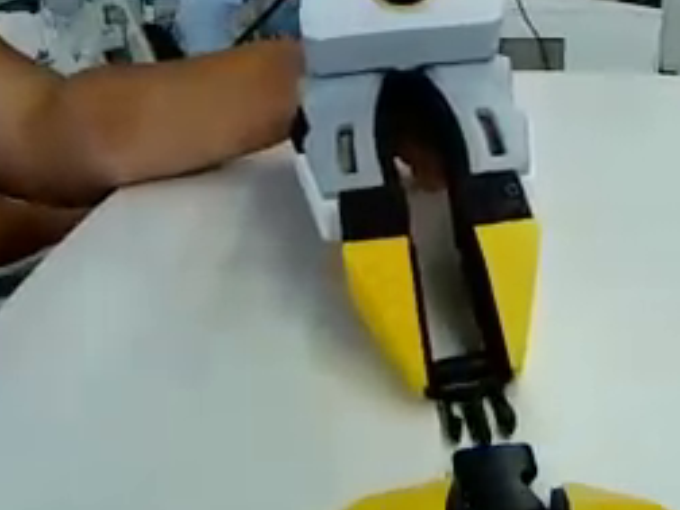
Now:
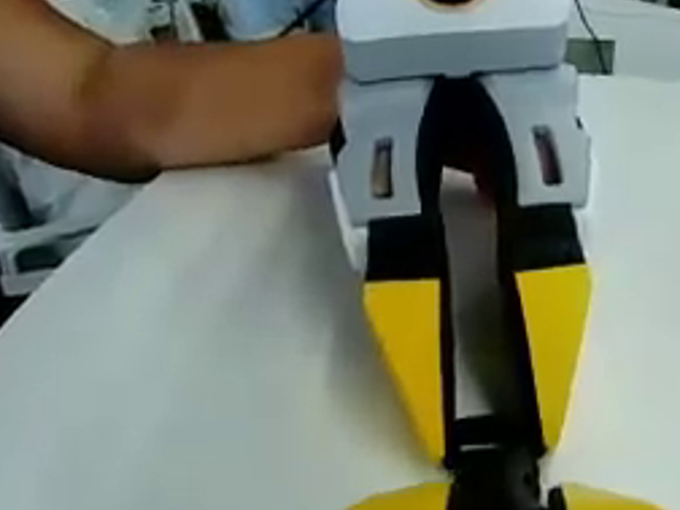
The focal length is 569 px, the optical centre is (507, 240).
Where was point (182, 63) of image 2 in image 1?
[138, 79]
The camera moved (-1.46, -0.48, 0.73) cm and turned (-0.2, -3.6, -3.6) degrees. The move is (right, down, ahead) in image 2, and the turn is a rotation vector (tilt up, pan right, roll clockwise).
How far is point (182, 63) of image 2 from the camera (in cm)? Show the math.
Match in image 1: (138, 79)
Lens distortion: too large to triangulate
Depth by eye ≈ 29.2 cm
